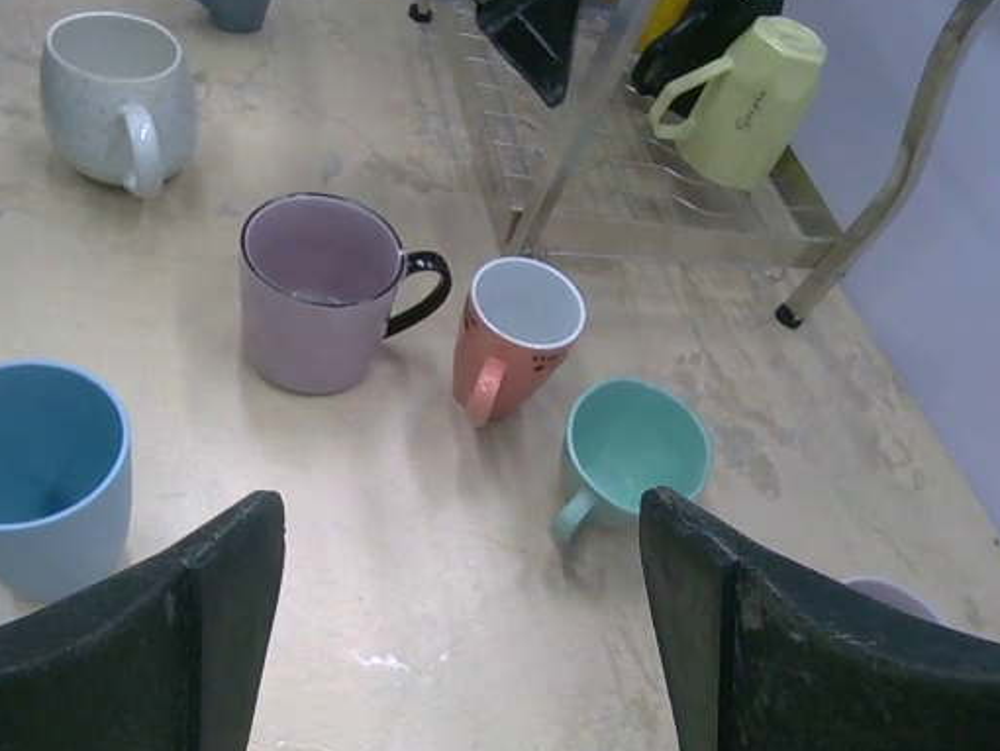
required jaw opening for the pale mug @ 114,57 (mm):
91
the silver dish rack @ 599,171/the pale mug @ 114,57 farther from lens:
silver dish rack
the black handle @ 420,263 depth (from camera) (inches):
17.7
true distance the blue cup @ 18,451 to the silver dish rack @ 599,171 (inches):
20.7
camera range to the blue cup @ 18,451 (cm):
34.2
